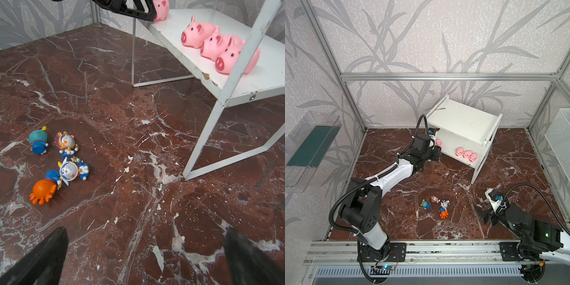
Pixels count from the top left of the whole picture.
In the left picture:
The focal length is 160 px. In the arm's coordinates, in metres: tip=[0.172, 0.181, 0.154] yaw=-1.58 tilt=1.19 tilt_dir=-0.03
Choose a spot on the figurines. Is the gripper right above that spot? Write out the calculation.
Figurines: at (68, 171)
Where the gripper would land: (136, 267)
Gap right in the image ≈ -0.108 m
Gap up in the image ≈ 0.112 m
Image right, in the arm's axes = (cos(yaw), sin(yaw)) = (cos(-1.58), sin(-1.58)) = (-0.009, -1.000)
Image up, in the arm's axes = (-sin(yaw), cos(yaw)) = (1.000, -0.009)
Move = gap right × image right + gap up × image up = -0.108 × (-0.009, -1.000) + 0.112 × (1.000, -0.009) = (0.113, 0.107) m
Goal = tip + move = (0.172, 0.181) + (0.113, 0.107) = (0.285, 0.288) m
Distance to move = √(0.113² + 0.107²) = 0.156 m
Lined up (within 0.02 m)? 0.156 ≥ 0.02, so no
